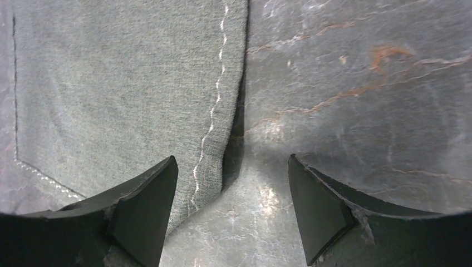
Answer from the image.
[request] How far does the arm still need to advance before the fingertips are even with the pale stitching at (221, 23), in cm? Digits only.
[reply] 10.1
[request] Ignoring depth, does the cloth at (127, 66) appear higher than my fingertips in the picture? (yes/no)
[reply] Yes
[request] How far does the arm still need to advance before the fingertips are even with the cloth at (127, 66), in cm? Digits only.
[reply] 12.9
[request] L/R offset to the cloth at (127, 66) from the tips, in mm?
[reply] 110 left
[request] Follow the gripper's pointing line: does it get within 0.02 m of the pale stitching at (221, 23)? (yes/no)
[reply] No
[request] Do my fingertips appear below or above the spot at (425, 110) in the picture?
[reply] Below
